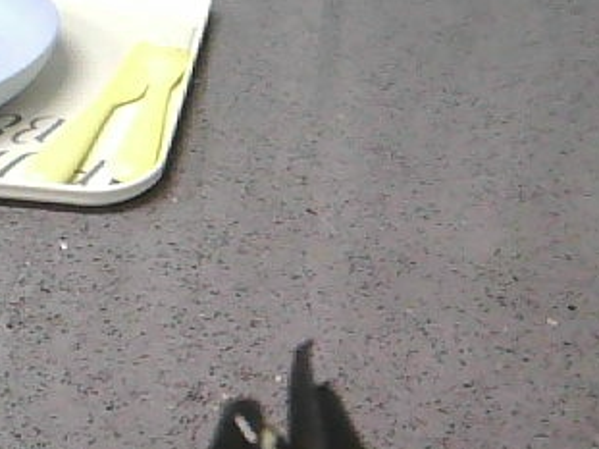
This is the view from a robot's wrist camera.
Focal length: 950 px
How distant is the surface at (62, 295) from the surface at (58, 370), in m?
0.043 m.
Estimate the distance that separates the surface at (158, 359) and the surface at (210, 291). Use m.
0.046 m.
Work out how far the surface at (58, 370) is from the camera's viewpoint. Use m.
0.351 m.
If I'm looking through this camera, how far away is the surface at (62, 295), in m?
0.385 m.
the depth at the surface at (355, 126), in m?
0.527 m.
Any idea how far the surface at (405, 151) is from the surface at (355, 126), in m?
0.035 m.
